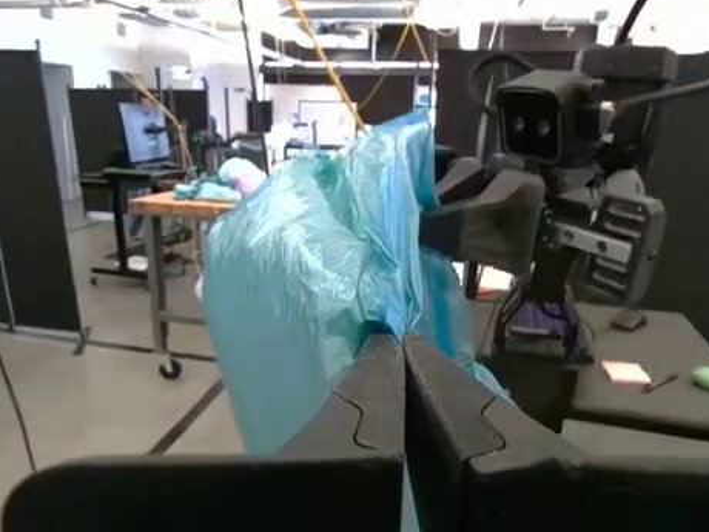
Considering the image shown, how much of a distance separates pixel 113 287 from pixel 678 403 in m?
4.252

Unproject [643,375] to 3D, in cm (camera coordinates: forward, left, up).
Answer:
(103.2, -60.8, -23.0)

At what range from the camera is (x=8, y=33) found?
445.7 cm

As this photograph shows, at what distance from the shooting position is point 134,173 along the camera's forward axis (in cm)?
364.3

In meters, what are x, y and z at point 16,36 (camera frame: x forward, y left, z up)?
(4.478, 3.024, 2.053)

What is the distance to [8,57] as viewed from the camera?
2.730 metres

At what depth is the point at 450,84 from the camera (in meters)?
2.207

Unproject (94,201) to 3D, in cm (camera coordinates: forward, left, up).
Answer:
(459.4, 238.3, 59.3)

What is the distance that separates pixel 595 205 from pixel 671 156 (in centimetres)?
227.7

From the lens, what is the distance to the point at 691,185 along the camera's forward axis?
84.50 inches

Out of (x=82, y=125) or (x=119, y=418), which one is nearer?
(x=119, y=418)

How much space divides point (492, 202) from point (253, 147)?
3228mm

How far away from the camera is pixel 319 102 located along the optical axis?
189.25 inches

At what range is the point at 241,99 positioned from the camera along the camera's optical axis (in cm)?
481.9

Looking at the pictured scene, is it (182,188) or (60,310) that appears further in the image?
(60,310)

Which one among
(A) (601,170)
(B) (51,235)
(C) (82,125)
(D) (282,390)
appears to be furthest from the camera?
(C) (82,125)

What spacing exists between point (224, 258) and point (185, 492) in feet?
0.322

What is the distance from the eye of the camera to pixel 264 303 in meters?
0.119

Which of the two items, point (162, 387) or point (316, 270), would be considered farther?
point (162, 387)

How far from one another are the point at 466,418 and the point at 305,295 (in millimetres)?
54

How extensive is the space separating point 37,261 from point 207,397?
146.6cm

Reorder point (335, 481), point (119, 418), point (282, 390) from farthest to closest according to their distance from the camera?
point (119, 418) → point (282, 390) → point (335, 481)

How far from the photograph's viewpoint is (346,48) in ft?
16.502
